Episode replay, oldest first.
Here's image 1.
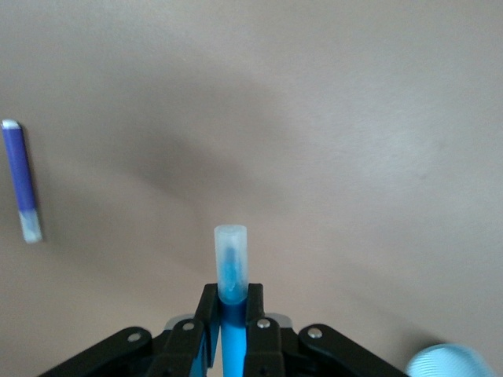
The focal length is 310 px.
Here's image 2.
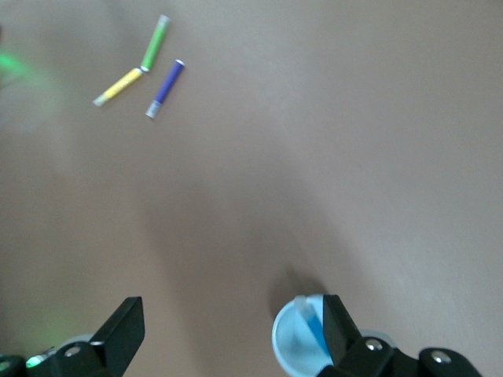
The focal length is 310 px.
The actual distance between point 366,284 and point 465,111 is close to 282mm.
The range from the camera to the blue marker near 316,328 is 370mm.
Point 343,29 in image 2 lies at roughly 523mm from the camera.
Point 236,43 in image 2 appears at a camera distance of 597mm.
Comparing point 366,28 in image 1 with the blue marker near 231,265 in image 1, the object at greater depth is point 366,28 in image 1.
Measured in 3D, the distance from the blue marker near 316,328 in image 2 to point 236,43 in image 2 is 523mm.
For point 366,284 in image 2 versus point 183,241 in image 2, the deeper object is point 183,241 in image 2.
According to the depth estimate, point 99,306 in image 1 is 370mm from the camera.
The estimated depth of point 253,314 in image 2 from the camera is 471mm.
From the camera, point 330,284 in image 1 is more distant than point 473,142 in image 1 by 51mm.
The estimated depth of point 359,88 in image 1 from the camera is 283mm.
